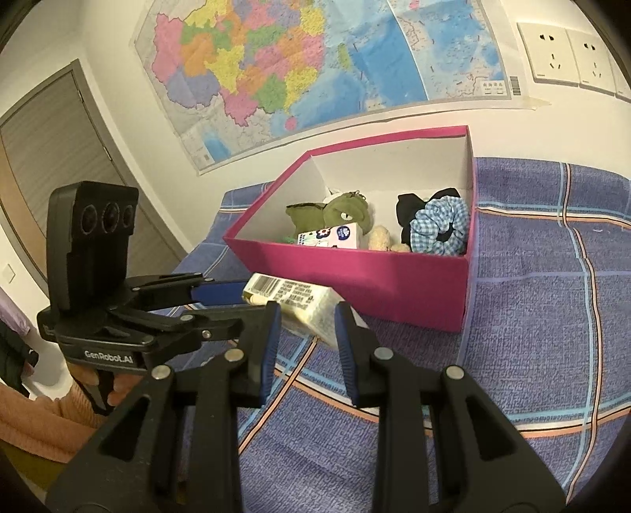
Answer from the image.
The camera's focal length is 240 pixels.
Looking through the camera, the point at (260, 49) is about 343 millimeters away.
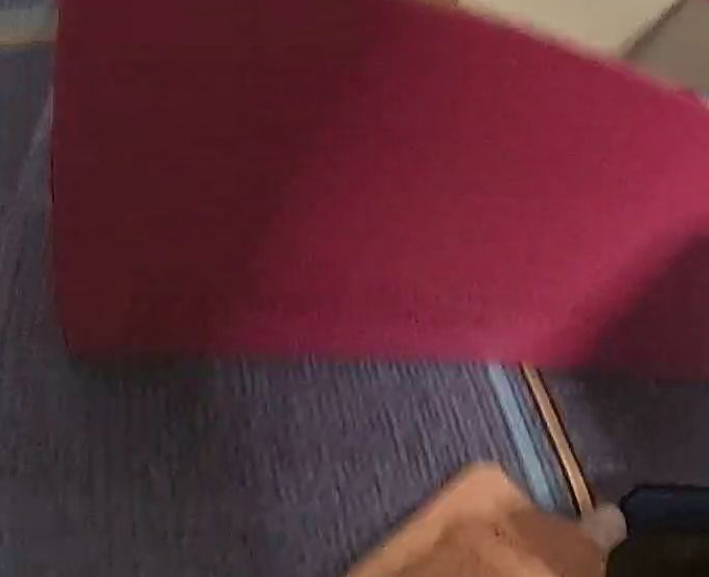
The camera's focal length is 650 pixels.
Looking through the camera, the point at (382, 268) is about 157 millimeters away.
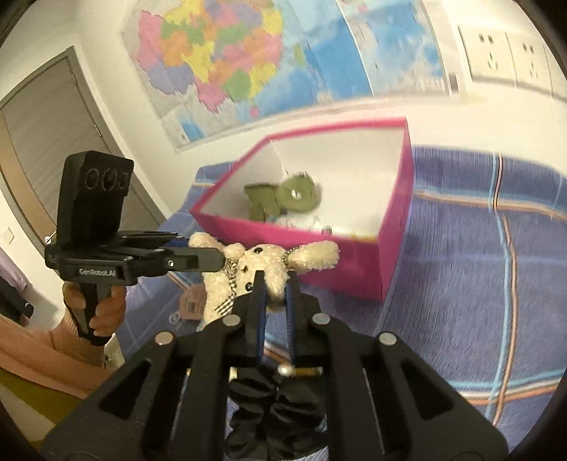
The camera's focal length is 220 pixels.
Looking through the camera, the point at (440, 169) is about 274 millimeters away.
